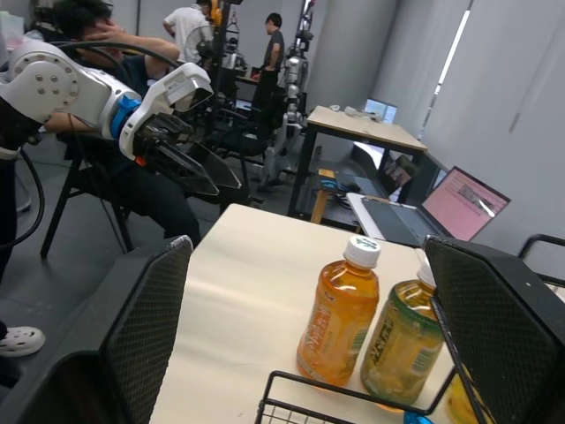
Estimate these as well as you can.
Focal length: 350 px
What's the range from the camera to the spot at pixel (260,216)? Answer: About 698mm.
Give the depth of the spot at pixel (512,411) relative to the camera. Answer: About 67mm.
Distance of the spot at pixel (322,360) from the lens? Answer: About 342mm.
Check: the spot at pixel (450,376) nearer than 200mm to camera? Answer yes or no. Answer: No.
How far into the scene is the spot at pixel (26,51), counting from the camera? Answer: About 315mm.
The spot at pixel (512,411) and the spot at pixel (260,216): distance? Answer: About 638mm.
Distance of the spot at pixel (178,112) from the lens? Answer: About 374mm.
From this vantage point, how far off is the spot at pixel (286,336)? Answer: About 408mm.
